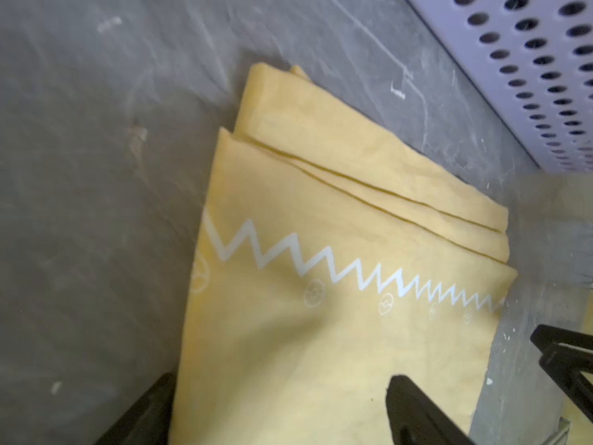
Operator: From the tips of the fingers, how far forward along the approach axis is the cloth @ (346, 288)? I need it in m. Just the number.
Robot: 0.035
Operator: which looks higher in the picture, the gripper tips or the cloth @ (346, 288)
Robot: The cloth @ (346, 288)
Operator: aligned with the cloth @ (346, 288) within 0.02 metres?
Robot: No
